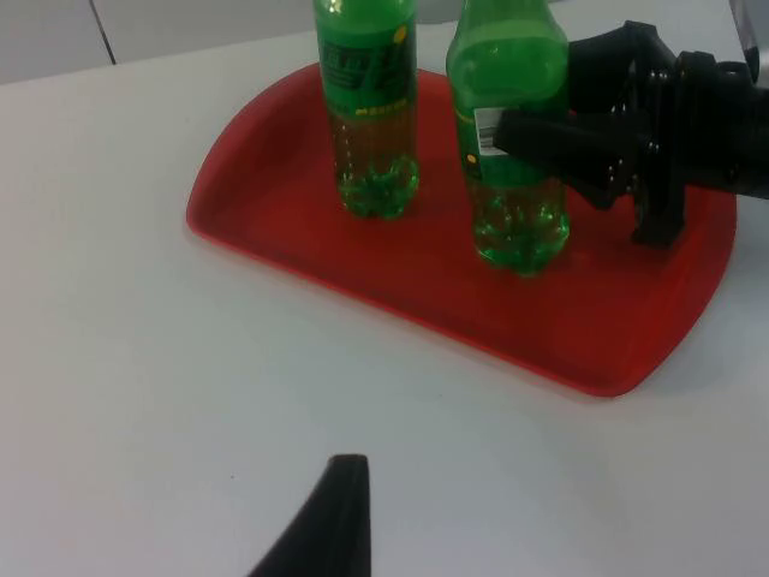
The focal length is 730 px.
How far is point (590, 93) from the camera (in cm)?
42.7
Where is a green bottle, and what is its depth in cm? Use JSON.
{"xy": [367, 36], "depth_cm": 43.6}
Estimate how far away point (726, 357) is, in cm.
46.9
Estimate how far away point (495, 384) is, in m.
0.462
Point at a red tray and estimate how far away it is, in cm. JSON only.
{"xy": [591, 325], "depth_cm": 48.6}
